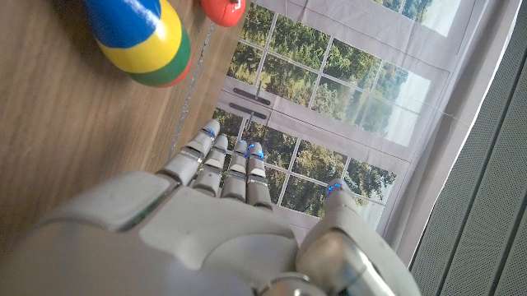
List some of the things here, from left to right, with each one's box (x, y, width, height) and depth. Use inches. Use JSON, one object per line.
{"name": "striped colorful bowling pin", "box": [84, 0, 106, 87], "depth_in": 4.4}
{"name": "window print backdrop", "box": [227, 4, 203, 142], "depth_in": 24.1}

